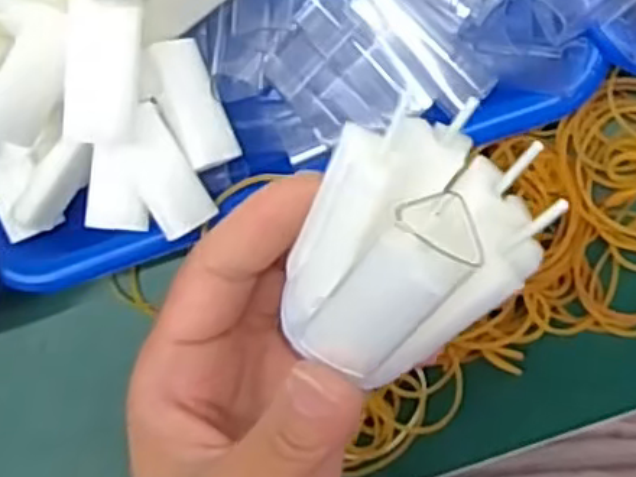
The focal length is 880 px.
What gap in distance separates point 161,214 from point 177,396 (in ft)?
0.268

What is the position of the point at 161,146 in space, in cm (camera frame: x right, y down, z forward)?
(-5.3, -3.2, 31.3)

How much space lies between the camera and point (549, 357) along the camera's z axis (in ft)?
1.052

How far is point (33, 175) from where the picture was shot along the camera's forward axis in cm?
33.8

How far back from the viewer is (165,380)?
25.5 cm

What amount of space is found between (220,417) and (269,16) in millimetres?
140

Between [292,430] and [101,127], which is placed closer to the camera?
[292,430]

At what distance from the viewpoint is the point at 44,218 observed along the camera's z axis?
1.094 feet

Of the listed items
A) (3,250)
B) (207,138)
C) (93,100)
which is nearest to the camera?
(93,100)

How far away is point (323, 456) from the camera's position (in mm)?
220

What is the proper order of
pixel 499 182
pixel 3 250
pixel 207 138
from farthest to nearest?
1. pixel 3 250
2. pixel 207 138
3. pixel 499 182

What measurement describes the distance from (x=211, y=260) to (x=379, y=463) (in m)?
0.136

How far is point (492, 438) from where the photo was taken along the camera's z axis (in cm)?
33.1

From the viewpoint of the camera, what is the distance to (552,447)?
416 millimetres

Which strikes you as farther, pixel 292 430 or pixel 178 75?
pixel 178 75

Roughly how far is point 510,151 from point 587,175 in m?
0.031

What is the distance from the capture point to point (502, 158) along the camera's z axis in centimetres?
30.3

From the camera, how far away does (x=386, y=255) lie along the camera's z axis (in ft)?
0.600

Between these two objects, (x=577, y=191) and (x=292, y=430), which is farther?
(x=577, y=191)

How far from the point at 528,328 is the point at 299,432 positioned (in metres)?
0.122

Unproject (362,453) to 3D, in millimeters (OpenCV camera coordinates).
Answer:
(18, 82, 344)

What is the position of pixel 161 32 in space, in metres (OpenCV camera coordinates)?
(-0.053, -0.071, 0.312)
